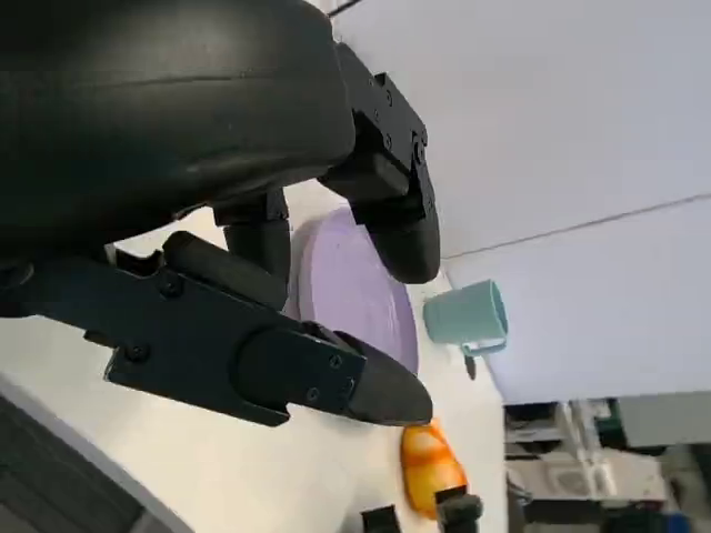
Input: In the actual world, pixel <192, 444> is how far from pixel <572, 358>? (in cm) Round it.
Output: approx. 71 centimeters
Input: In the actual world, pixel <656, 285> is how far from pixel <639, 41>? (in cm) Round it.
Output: approx. 35 centimeters
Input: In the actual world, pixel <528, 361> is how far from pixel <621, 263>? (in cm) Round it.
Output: approx. 26 centimeters
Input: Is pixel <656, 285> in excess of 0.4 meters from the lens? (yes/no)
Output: yes
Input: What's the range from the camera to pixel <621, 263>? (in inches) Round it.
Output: approx. 25 inches
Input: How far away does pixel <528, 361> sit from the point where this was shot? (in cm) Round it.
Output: approx. 81 centimeters
